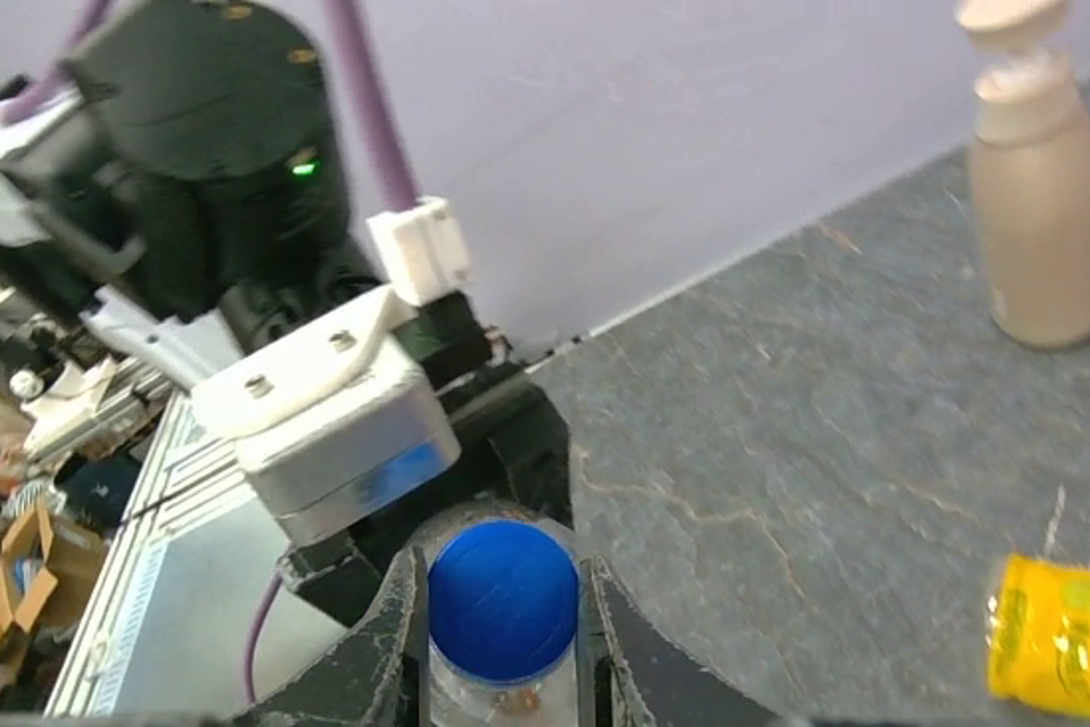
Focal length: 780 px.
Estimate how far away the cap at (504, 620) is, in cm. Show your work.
Actual size ≈ 3.0 cm
Edge pixels: (504, 521), (504, 684)
Apparent size = 684 - 521 = 163 px
Distance = focal length · actual size / apparent size = 780 · 3.0 / 163 = 14.4 cm
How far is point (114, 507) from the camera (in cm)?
297.8
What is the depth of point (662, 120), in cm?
68.4
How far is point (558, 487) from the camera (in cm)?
23.4
